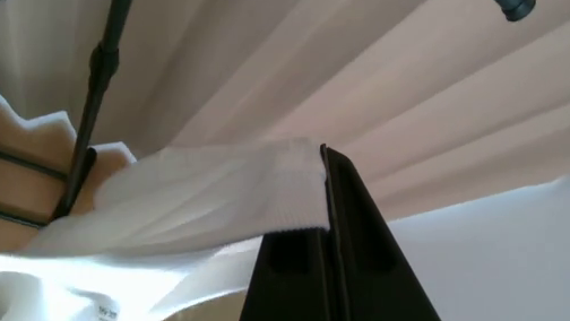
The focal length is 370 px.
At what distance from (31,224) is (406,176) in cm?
109.6

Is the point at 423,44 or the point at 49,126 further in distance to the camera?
the point at 49,126

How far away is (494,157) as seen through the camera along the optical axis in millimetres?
892

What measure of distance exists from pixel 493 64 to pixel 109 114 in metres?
0.975

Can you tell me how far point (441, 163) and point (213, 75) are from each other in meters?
0.619

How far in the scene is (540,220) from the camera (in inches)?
35.10

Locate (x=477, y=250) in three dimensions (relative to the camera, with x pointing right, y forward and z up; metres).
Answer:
(0.529, 0.993, -0.247)

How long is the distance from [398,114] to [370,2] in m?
0.303

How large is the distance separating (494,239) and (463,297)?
181 millimetres

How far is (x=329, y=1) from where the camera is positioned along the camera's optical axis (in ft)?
1.985

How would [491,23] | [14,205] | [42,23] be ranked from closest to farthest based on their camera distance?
[491,23] → [42,23] → [14,205]

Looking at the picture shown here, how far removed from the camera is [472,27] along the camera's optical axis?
1.952ft

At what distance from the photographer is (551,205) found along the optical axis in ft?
2.902

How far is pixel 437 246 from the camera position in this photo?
3.611 ft

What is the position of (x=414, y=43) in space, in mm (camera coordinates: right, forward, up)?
(225, 646, 203)

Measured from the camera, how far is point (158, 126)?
3.592 feet

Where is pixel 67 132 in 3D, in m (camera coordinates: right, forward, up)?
(-0.706, 1.204, 0.089)

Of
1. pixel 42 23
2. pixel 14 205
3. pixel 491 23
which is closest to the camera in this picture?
pixel 491 23

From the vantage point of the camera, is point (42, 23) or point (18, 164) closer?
point (42, 23)

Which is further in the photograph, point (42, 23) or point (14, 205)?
point (14, 205)

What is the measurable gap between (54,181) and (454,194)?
1209 mm

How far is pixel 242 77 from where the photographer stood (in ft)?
2.687

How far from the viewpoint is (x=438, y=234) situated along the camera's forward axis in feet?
3.659
